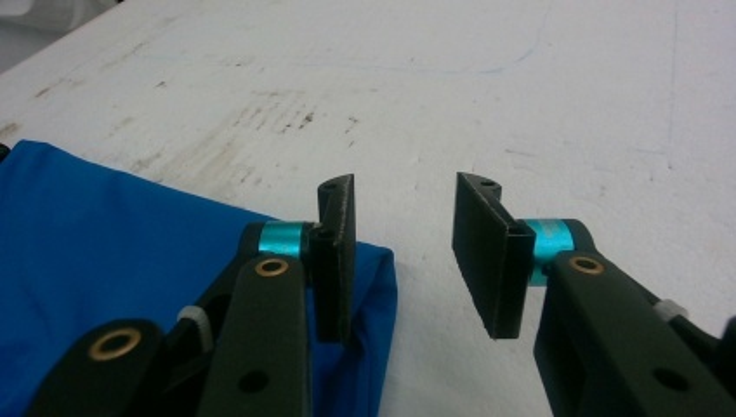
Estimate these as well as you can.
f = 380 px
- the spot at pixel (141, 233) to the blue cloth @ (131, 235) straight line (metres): 0.007
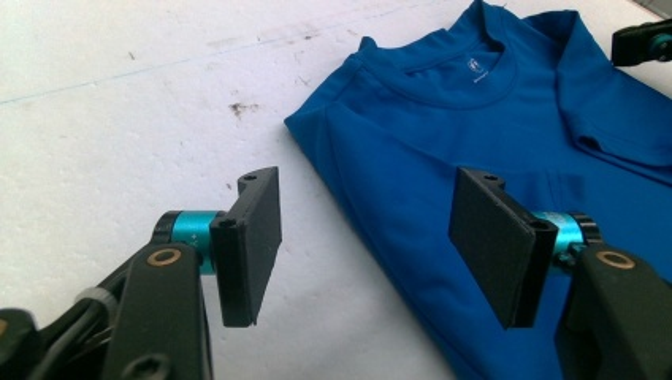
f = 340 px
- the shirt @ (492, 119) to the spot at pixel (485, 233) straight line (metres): 0.135
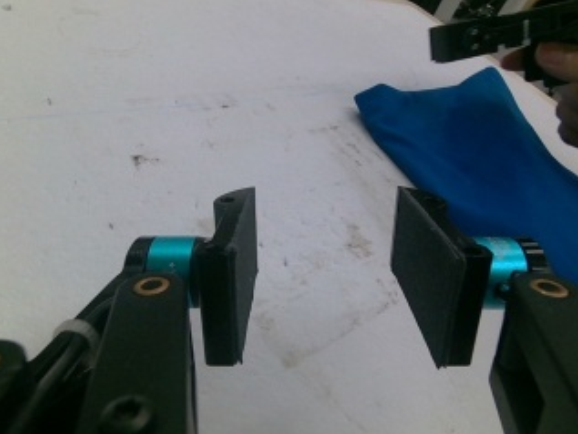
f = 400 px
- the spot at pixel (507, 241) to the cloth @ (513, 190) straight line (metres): 0.225
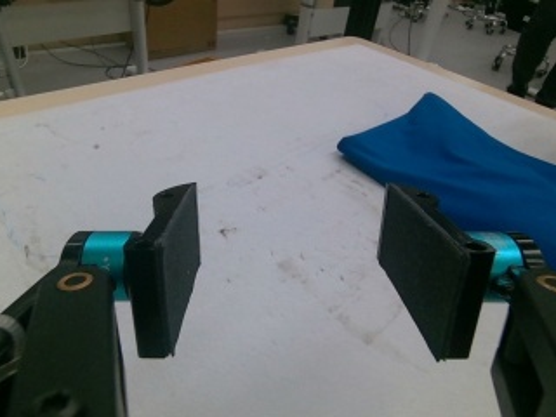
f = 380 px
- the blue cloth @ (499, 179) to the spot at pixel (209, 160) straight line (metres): 0.274
